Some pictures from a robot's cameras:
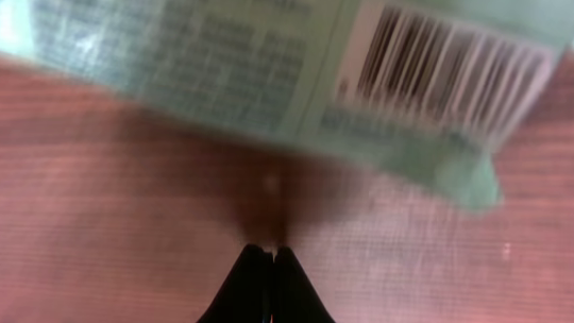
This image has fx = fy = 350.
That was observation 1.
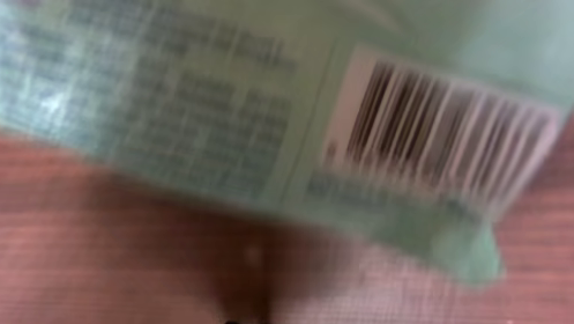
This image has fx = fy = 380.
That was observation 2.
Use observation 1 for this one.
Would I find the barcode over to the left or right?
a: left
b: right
b
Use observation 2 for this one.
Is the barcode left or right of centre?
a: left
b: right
b
